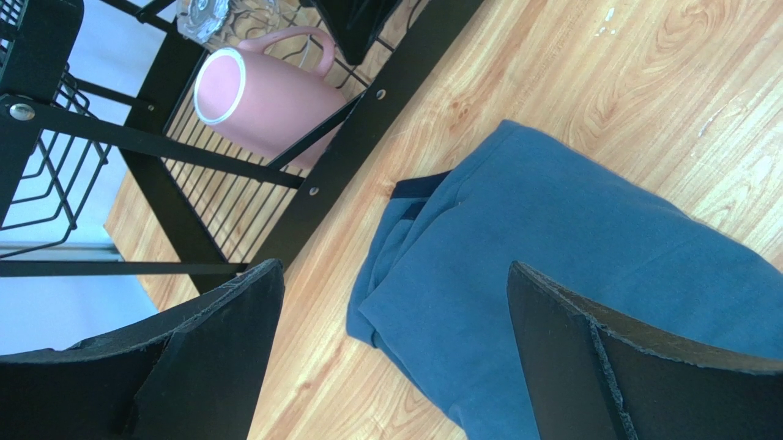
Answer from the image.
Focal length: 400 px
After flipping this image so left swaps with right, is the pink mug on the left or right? Right
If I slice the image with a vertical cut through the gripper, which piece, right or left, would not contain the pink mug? Right
